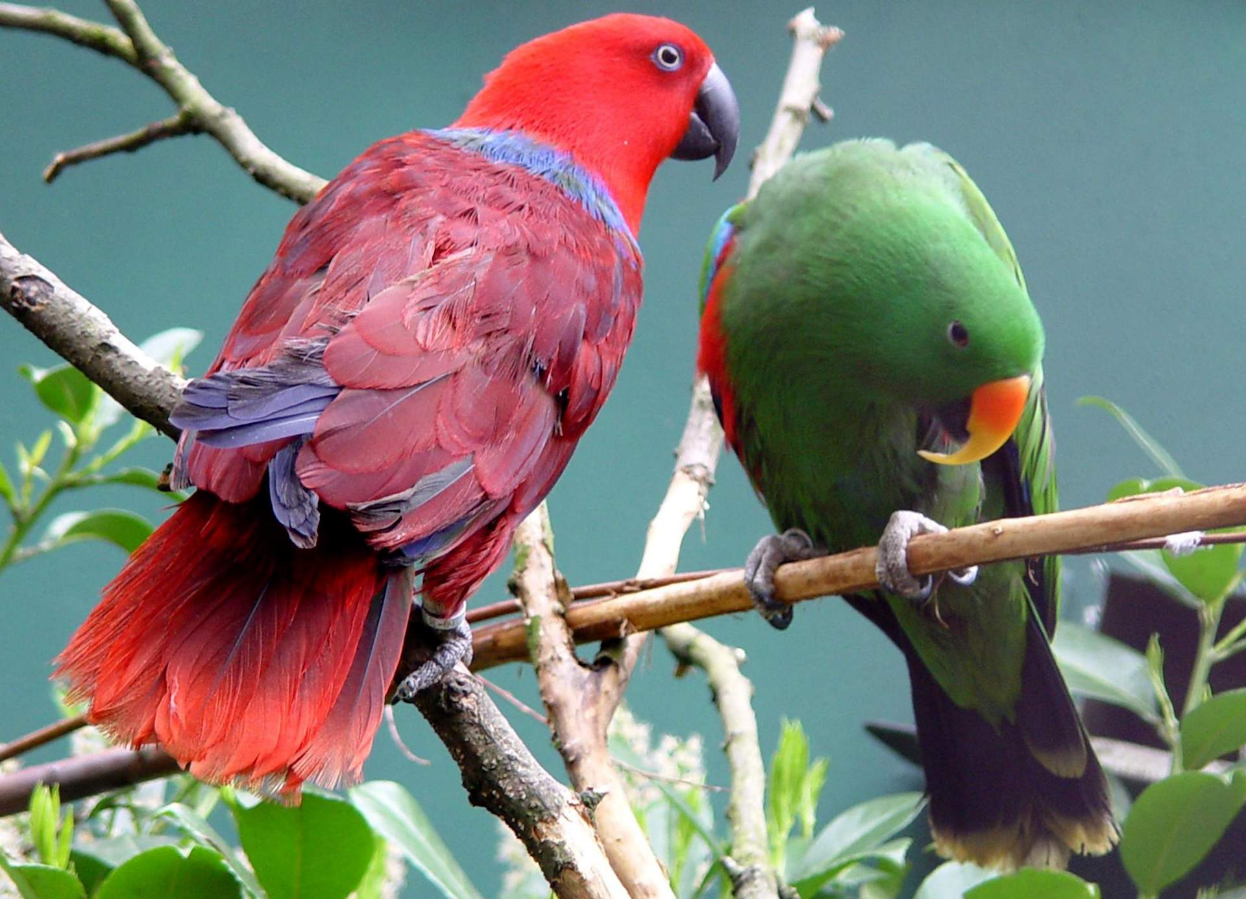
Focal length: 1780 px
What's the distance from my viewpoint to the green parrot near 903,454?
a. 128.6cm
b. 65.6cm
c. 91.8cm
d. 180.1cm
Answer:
b.
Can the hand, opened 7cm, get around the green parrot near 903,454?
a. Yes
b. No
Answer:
b.
